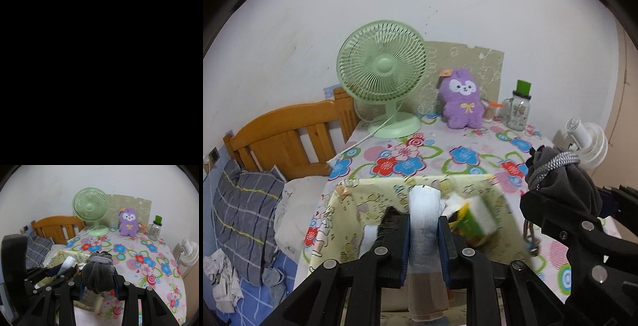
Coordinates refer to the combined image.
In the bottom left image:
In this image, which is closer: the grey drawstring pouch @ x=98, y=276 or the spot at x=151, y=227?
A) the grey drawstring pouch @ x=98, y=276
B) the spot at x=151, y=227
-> A)
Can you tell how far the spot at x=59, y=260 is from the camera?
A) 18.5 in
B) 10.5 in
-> B)
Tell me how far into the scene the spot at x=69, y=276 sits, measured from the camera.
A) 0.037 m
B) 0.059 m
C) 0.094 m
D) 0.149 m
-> D)
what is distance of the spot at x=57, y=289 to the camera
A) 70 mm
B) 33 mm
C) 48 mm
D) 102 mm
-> A)
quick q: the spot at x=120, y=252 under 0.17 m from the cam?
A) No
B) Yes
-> A)
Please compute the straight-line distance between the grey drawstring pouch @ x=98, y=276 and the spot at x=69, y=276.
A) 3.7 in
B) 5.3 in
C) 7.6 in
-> A)
